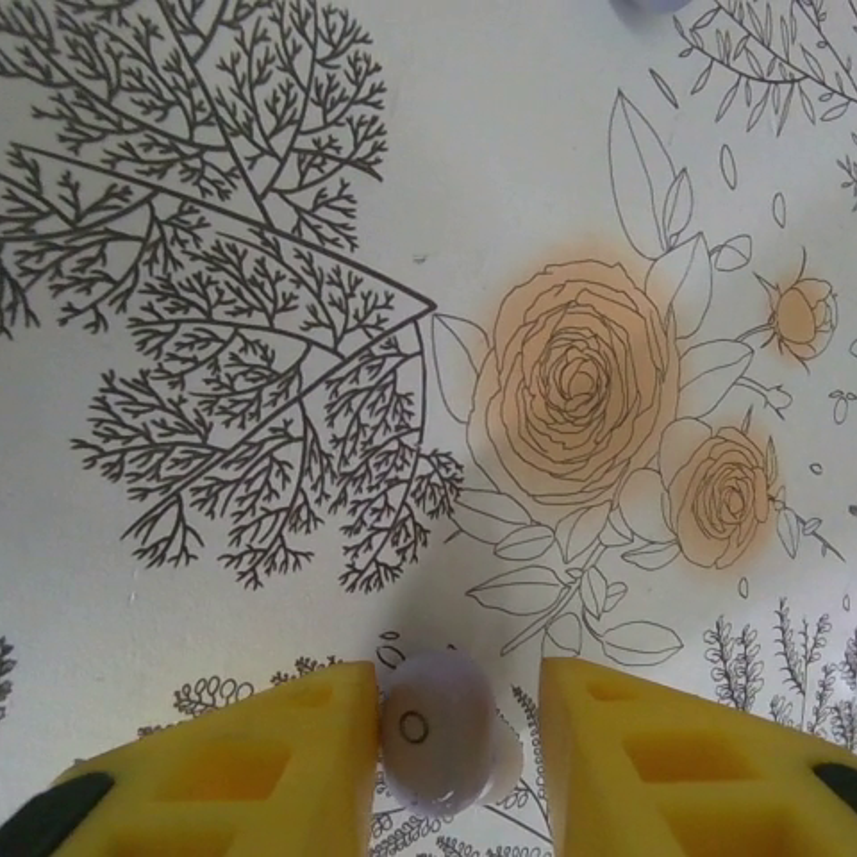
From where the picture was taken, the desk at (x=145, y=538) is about 0.080m away.
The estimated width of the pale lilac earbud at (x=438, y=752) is 0.016m.
